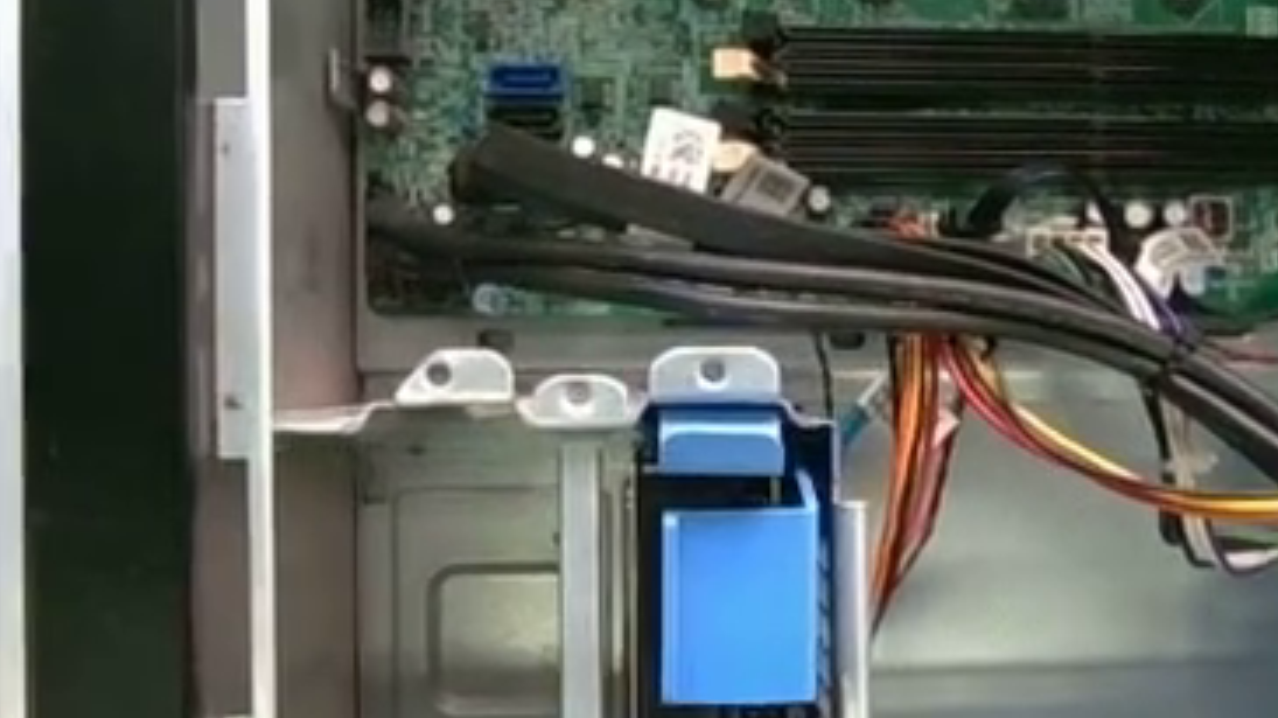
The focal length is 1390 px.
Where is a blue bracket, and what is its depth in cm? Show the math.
Position in the image: (744, 572)
Endpoints: (737, 406), (748, 707)
Size in pixels = √((748 − 737)² + (707 − 406)²) = 301 px
True size ≈ 4.0 cm
Distance = focal length × true size ÷ size in pixels = 1390 × 4.0 ÷ 301 = 18.5 cm
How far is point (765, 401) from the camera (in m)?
0.186
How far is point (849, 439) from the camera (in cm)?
27.9
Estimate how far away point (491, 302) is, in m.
0.315
